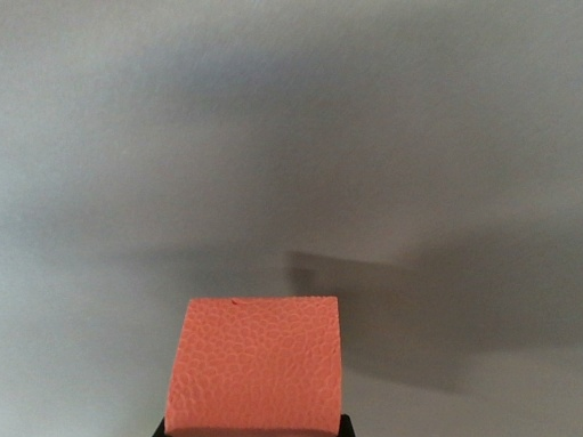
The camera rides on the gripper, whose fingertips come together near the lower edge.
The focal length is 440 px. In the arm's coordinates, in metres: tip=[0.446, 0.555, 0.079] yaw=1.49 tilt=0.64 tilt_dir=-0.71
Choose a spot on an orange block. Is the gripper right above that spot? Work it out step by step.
Orange block: pixel (253, 377)
Where the gripper would land: (256, 436)
Error right in the image ≈ -0.001 m
Error up in the image ≈ 0.029 m
Image right, in the arm's axes = (cos(yaw), sin(yaw)) = (cos(1.49), sin(1.49)) = (0.081, 0.997)
Image up, in the arm's axes = (-sin(yaw), cos(yaw)) = (-0.997, 0.081)
Move = error right * image right + error up * image up = -0.001 * (0.081, 0.997) + 0.029 * (-0.997, 0.081) = (-0.029, 0.001) m
New position = tip + move = (0.446, 0.555) + (-0.029, 0.001) = (0.417, 0.556) m
Distance to move = sqrt((-0.029)^2 + 0.001^2) = 0.029 m
Lined up (within 0.02 m)? 0.029 >= 0.02, so no
